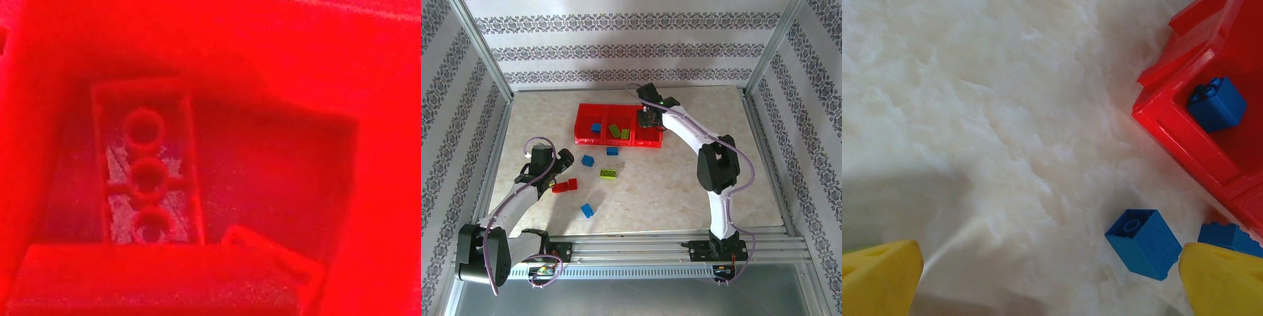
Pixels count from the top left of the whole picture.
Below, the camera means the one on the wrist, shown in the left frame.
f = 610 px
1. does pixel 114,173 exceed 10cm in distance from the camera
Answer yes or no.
Yes.
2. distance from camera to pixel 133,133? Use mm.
197
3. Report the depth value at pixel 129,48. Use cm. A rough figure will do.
18
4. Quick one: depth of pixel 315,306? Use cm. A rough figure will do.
19
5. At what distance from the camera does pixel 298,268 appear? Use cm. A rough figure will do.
19
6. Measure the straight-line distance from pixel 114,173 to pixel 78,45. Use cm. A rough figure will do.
4
